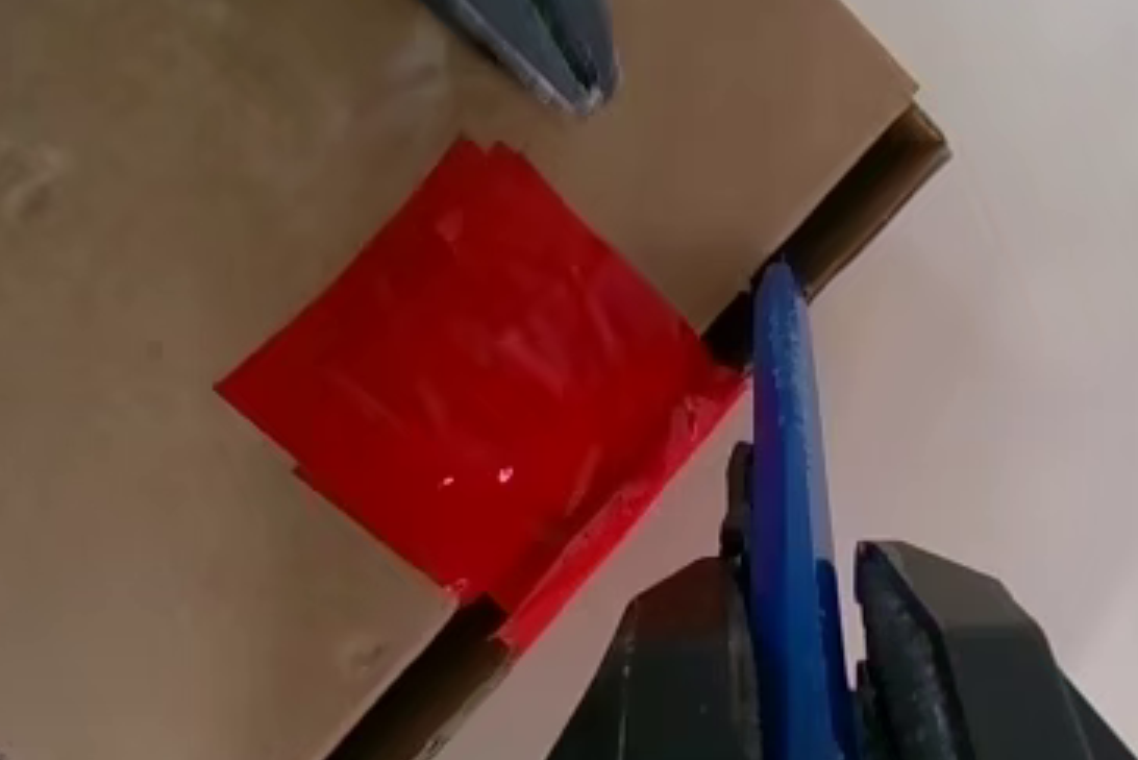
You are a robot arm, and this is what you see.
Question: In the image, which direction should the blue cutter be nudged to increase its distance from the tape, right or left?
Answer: right

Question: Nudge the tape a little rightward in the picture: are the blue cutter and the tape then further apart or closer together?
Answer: closer together

